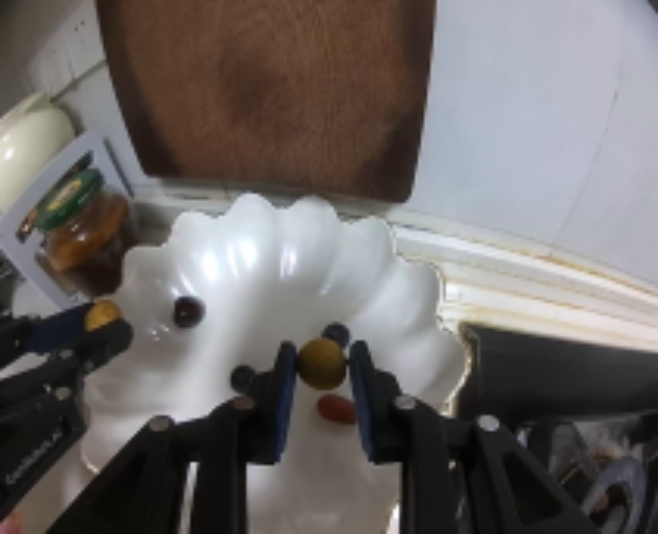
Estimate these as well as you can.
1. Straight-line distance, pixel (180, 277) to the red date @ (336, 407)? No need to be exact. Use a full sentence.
The distance of pixel (180, 277) from the red date @ (336, 407) is about 177 millimeters.
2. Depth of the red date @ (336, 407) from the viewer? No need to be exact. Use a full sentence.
Relative to the camera, the red date @ (336, 407) sits at a depth of 175 millimeters.
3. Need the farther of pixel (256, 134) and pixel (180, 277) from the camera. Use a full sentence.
Checking pixel (256, 134) against pixel (180, 277), the farther from the camera turns out to be pixel (180, 277).
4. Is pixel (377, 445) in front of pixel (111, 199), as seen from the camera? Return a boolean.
true
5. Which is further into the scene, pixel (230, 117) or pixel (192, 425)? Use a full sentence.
Comparing pixel (192, 425) and pixel (230, 117), the more distant object is pixel (230, 117).
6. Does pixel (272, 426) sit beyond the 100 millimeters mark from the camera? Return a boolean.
false
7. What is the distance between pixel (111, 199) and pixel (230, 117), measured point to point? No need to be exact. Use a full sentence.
The 3D distance between pixel (111, 199) and pixel (230, 117) comes to 132 millimeters.
